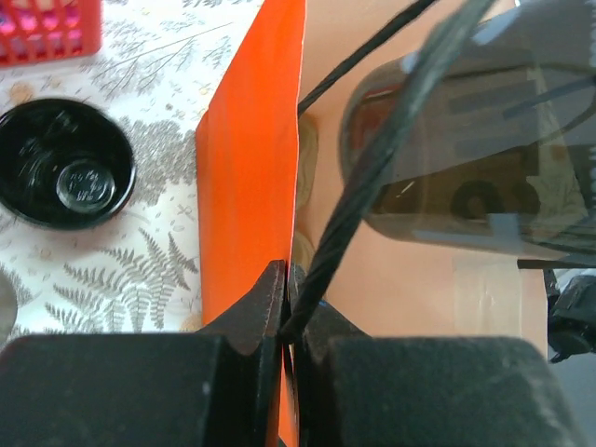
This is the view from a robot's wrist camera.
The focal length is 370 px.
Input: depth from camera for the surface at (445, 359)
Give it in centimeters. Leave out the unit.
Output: 3.3
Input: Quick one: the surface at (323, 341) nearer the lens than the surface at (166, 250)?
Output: yep
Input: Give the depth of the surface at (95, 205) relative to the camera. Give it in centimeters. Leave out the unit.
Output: 32.3
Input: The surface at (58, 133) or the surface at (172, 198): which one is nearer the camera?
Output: surface at (58, 133)
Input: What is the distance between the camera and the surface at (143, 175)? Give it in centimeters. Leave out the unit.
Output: 36.0
